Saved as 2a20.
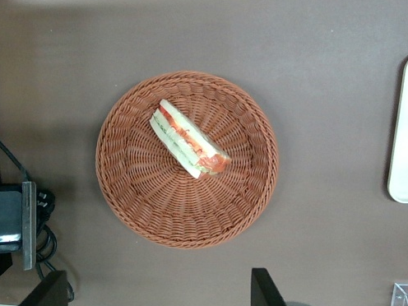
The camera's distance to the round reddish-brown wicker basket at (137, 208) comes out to 0.56 m.
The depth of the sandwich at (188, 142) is 0.45 m.
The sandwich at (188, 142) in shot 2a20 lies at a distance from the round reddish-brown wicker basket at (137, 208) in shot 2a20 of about 0.18 m.
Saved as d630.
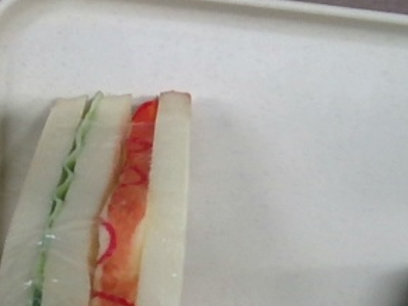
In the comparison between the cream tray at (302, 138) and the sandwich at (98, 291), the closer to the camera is the sandwich.
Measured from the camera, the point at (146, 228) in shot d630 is 0.14 m away.
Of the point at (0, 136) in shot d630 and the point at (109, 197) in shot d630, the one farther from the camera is the point at (0, 136) in shot d630.
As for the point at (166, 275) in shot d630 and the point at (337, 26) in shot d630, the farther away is the point at (337, 26) in shot d630.
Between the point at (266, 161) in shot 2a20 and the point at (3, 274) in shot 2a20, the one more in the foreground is the point at (266, 161) in shot 2a20.
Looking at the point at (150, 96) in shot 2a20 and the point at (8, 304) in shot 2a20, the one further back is the point at (8, 304) in shot 2a20.
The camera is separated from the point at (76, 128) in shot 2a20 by 0.56 m.
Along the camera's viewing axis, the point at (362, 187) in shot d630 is 0.22 m out.
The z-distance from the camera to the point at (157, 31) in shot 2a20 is 0.52 m.
